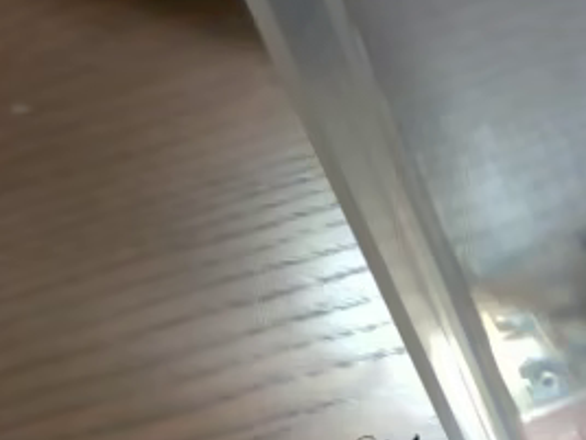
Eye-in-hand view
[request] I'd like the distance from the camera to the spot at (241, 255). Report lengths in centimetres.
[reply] 17.0 centimetres
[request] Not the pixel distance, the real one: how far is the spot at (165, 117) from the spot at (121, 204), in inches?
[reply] 0.9 inches
